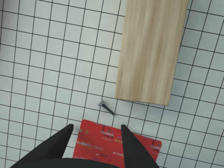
In this photo, of the card located at column 107, row 144 and the block located at column 150, row 50, the more distant one is the card.
In this photo, of the spot at column 100, row 30 and the spot at column 4, row 165, the more distant one is the spot at column 4, row 165.
A straight line from the bolt located at column 105, row 107 to the card located at column 107, row 144 would be 4.1 cm long.
From the viewpoint of this photo, the bolt located at column 105, row 107 is 13.8 cm away.
